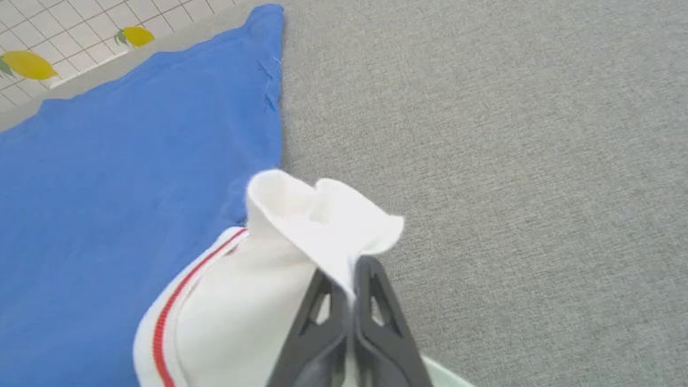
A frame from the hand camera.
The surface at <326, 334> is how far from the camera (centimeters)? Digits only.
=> 8
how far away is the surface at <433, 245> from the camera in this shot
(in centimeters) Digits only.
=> 22
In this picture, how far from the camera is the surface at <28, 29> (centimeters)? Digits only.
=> 90
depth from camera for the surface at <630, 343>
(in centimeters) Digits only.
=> 18
